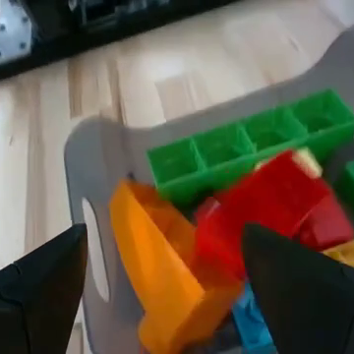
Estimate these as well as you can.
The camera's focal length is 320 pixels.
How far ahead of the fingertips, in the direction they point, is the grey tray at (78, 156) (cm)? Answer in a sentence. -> In the pointing direction, the distance still to close between the jaws and the grey tray at (78, 156) is 7.3 cm.
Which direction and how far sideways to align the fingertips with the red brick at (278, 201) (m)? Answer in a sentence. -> The arm's lateral step to align the jaws with the red brick at (278, 201) is 0.056 m to the right.
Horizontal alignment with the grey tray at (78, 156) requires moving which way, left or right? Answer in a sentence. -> To reach the grey tray at (78, 156), the hand has to go left.
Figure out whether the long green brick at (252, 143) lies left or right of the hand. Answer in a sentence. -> Measured against the claw, the long green brick at (252, 143) lies right.
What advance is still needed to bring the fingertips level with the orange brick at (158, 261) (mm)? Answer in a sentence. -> Moving straight along its axis, the tool tip reaches the level of the orange brick at (158, 261) after 41 mm.
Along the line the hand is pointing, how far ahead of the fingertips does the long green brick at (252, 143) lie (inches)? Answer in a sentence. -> Measured along the approach axis, the fingertips are short of the long green brick at (252, 143) by 3.7 in.
